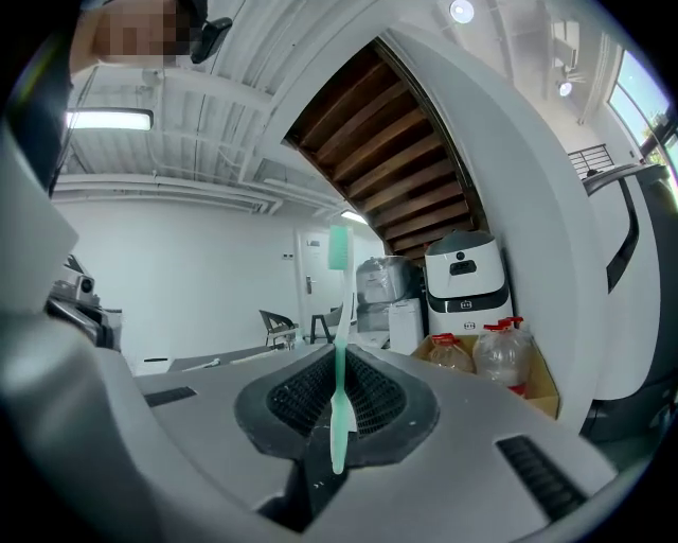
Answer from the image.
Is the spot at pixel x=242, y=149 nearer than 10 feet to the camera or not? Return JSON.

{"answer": true}

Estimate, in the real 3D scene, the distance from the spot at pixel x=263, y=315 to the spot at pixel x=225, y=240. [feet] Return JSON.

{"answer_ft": 4.1}

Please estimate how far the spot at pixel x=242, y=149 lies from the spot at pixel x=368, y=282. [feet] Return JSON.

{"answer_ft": 6.9}

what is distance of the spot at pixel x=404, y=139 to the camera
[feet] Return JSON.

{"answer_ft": 3.9}

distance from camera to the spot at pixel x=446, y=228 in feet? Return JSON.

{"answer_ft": 5.8}

